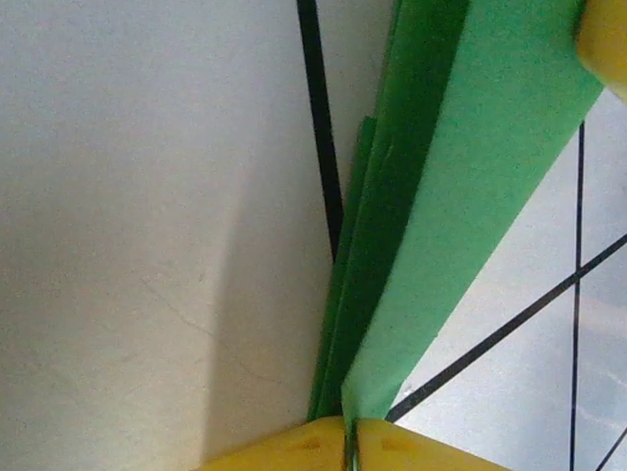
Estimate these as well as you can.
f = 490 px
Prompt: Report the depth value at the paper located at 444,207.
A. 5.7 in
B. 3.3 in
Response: B

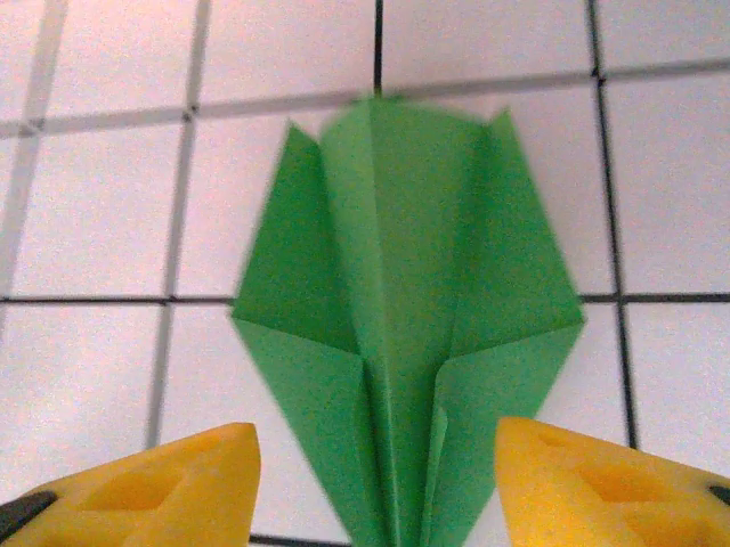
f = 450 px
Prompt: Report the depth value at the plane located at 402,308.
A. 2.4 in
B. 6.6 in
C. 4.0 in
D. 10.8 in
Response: B

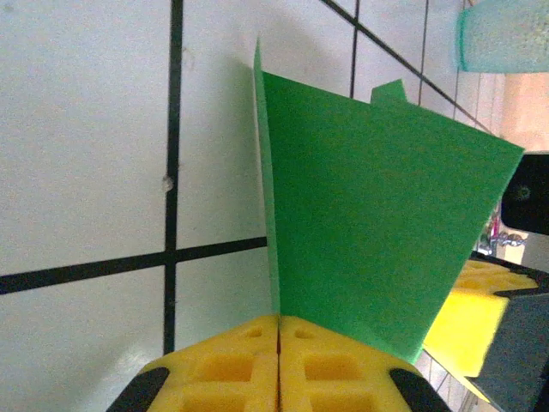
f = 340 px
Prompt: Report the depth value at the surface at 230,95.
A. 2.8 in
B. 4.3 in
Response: B

